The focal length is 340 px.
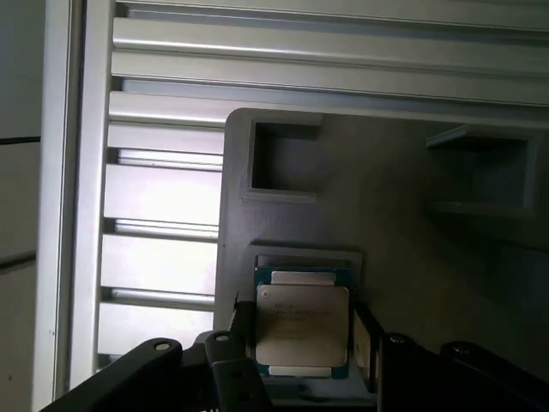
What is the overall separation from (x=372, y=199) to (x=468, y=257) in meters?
0.061

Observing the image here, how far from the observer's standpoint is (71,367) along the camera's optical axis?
195 millimetres

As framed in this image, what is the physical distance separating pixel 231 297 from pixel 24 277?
1136 millimetres

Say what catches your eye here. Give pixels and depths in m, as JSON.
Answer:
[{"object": "tray", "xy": [412, 223], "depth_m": 0.181}, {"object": "cpu", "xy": [302, 324], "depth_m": 0.154}]

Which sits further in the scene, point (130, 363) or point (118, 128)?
point (118, 128)

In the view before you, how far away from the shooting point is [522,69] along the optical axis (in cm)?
18.2

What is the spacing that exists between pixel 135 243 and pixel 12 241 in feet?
3.625

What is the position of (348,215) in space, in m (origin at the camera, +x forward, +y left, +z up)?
(0.181, -0.039, -0.003)

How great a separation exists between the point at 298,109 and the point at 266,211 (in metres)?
0.059

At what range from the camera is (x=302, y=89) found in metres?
0.185

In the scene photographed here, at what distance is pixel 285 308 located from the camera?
6.10 inches

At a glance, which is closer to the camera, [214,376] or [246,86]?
[214,376]

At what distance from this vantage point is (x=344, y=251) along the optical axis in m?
0.174

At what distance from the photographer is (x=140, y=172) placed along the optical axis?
0.620 feet

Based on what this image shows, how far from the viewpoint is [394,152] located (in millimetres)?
179

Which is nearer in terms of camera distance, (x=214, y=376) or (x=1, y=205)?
(x=214, y=376)

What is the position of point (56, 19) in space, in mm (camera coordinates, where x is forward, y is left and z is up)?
(184, 120, 104)

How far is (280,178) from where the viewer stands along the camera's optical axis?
180 millimetres
